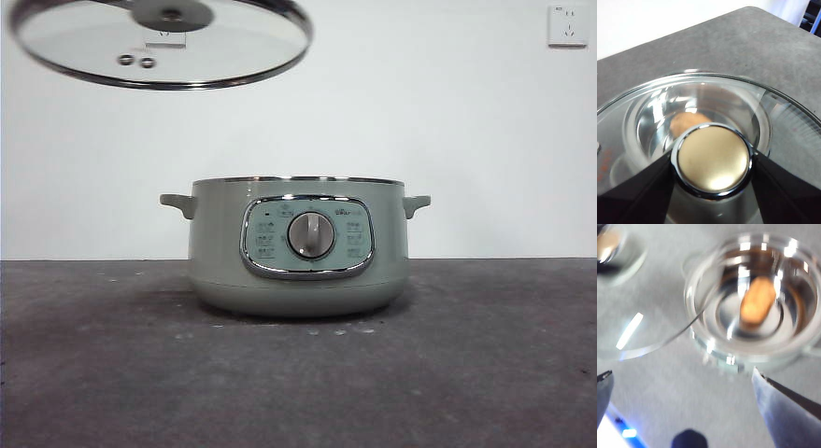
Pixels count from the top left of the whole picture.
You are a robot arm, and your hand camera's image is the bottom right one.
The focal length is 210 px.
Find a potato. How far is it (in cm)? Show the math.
Pixel: (758, 302)
Opposite edges: (743, 296), (770, 310)
Span in the image = sqrt((770 - 743)**2 + (310 - 296)**2) = 30 px
Real span ~ 5.5 cm
Distance from the camera = focal length * real span / span in the image = 210 * 5.5 / 30 = 38.5 cm
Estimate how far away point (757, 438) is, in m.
0.403
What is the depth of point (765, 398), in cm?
11.8
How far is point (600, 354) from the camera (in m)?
0.524
